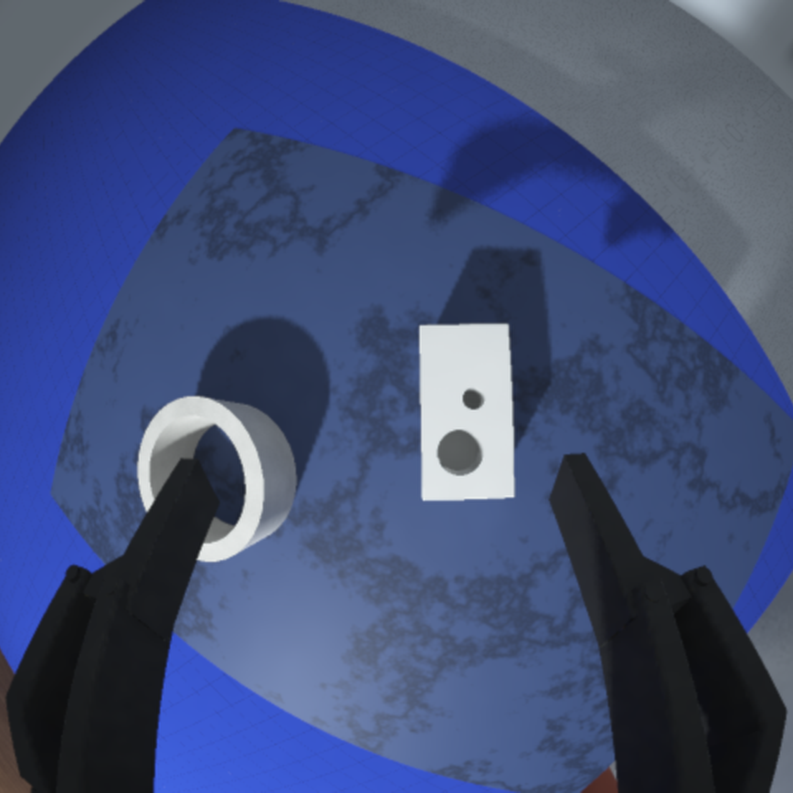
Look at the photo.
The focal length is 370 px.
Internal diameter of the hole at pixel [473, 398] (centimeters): 1
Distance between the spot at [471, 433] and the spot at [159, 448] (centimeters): 19
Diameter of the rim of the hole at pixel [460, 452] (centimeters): 2
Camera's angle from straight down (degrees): 9
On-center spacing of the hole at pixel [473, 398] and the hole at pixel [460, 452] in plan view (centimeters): 3
